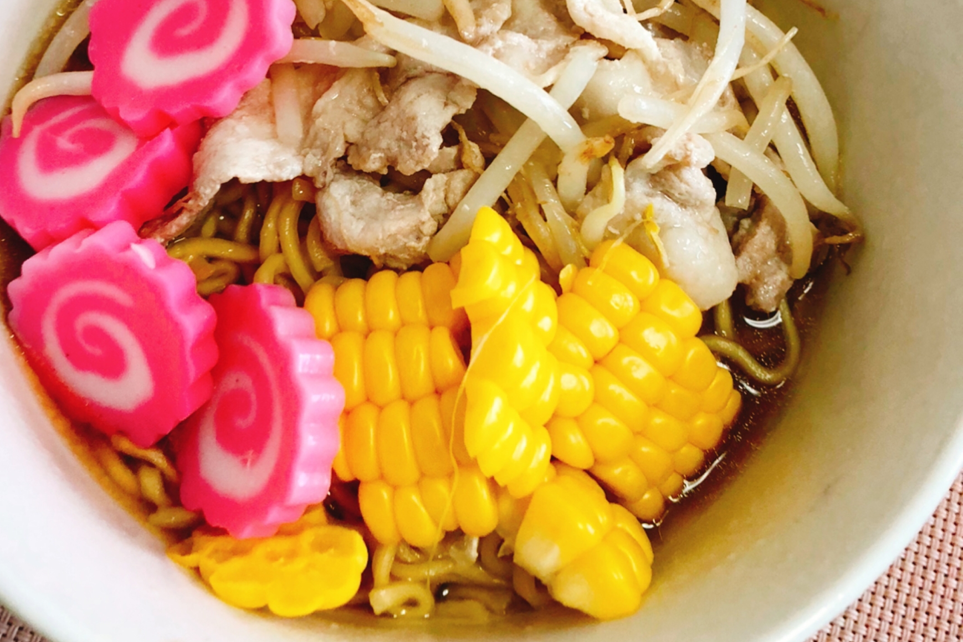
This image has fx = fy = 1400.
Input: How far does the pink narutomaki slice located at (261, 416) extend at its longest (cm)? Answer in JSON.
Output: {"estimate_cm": 4.2}
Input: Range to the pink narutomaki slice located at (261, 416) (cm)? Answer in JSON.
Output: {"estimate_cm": 23.5}
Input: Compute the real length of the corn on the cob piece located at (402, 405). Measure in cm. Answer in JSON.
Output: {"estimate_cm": 4.7}
